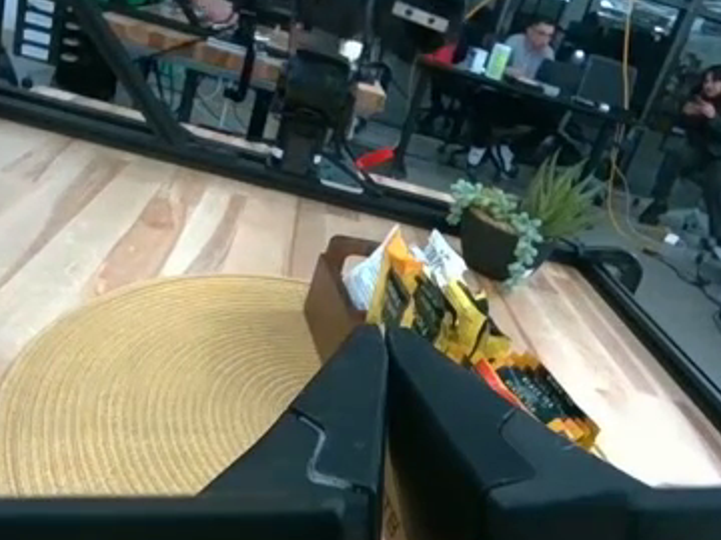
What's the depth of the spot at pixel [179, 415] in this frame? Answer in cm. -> 34.0 centimeters
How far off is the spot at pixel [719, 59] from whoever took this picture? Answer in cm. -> 391.6 centimeters
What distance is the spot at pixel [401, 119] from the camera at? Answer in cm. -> 389.2 centimeters
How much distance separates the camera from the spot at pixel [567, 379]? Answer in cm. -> 51.8 centimeters
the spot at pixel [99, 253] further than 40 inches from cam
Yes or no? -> no
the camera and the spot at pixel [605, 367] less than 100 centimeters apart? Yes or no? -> yes
